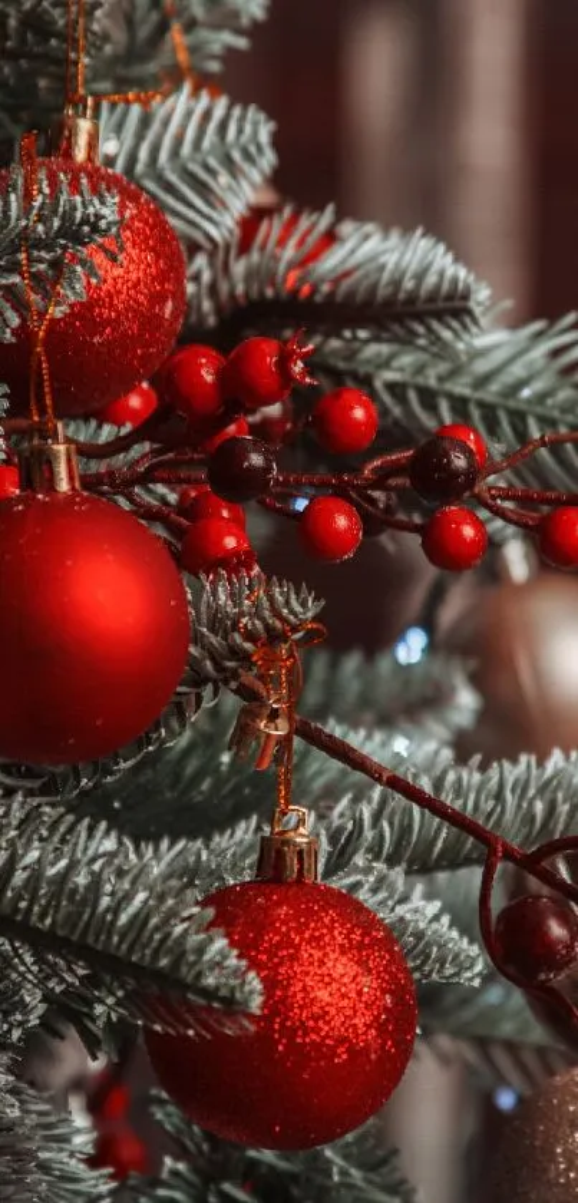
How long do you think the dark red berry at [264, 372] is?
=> 2.2cm.
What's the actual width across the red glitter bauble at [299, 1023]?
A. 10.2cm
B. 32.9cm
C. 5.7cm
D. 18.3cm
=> C.
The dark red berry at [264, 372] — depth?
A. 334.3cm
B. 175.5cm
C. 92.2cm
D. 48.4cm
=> D.
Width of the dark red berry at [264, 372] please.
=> 1.6cm.
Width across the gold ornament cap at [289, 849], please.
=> 1.3cm.
